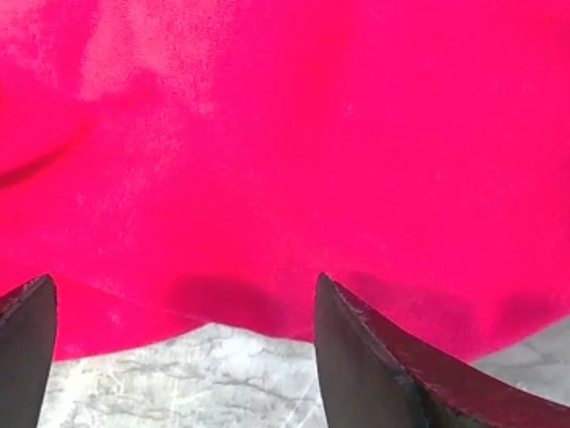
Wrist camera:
Input: Which way must you shift to be aligned with the cloth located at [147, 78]: left or right? Format: JSON
Output: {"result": "left"}
Input: Please estimate how far the cloth lies ahead of the gripper tips along its pointing axis. Measure in centimetres. Round it. Format: JSON
Output: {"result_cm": 6}
